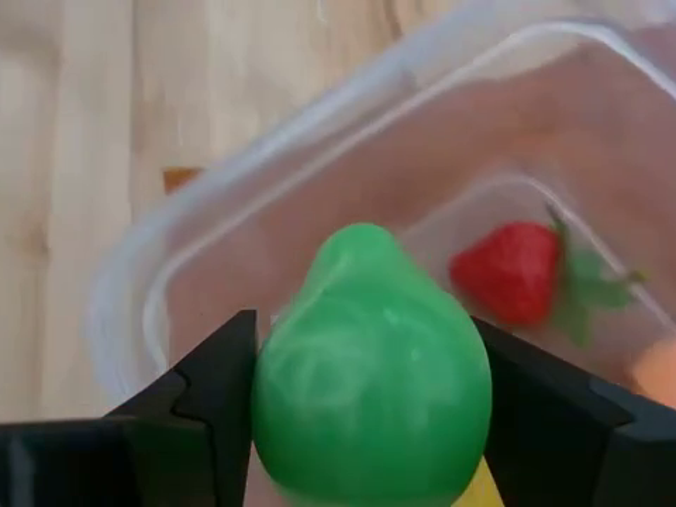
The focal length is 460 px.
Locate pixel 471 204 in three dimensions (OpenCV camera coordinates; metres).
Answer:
(0.050, -0.018, 0.176)

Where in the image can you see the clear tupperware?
[148, 268]

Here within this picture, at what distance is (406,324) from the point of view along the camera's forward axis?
0.083 metres

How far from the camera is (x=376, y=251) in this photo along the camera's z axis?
3.96 inches

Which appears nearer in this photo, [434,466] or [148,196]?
[434,466]

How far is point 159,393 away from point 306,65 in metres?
0.184

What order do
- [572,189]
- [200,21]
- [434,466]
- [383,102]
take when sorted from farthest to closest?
[200,21], [572,189], [383,102], [434,466]

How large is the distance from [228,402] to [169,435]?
0.068 ft

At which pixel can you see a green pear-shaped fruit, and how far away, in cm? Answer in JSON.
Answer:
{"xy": [369, 375], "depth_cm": 7.8}

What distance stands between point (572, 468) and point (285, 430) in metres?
0.045

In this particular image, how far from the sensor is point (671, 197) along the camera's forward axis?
0.139m

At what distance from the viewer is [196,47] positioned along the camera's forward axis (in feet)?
0.757

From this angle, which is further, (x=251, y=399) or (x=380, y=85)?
(x=380, y=85)

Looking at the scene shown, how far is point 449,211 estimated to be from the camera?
177mm

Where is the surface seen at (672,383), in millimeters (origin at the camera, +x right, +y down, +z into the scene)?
(83, 33, 118)

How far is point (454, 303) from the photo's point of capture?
0.093m

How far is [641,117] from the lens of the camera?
0.435 feet

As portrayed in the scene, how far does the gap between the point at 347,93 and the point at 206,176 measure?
1.80 inches

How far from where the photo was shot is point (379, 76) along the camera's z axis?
0.127 metres

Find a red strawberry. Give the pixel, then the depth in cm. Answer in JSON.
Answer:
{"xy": [510, 272], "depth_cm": 14.4}
